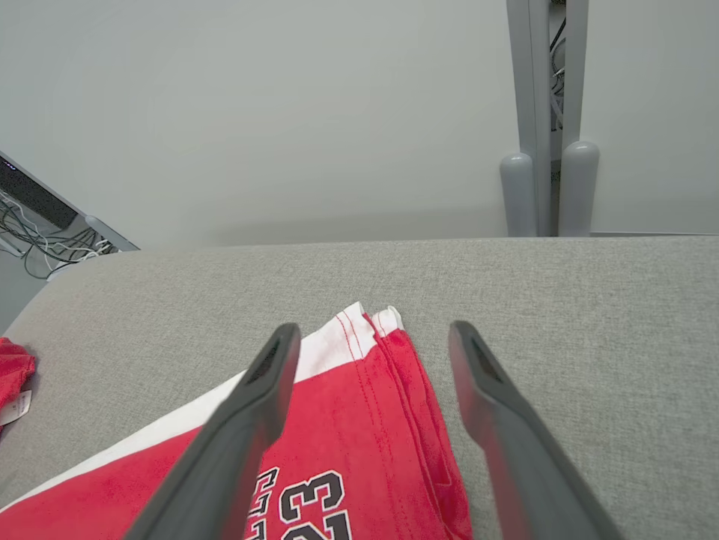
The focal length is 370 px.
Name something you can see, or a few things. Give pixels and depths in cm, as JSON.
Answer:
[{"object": "shorts", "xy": [370, 427], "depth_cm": 21.3}]

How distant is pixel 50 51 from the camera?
0.51 meters

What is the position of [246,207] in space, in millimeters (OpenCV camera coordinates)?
(-209, -116, 686)

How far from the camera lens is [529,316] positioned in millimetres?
228

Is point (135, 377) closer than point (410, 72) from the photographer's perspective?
Yes

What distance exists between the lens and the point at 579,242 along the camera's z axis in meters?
0.25

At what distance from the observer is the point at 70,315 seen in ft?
1.43

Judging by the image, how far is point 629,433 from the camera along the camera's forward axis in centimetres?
18.3

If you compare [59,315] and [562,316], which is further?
[59,315]

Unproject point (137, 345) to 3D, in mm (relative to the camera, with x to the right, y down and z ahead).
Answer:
(-211, 72, 353)

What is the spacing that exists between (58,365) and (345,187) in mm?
410

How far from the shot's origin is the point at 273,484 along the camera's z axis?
8.43 inches

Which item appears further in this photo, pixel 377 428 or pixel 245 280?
pixel 245 280

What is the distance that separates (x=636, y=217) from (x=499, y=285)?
34.2 centimetres

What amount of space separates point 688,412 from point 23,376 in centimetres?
53.3

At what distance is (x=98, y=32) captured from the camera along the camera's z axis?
1.512ft

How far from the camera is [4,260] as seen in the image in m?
1.50

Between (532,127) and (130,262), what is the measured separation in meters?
0.51
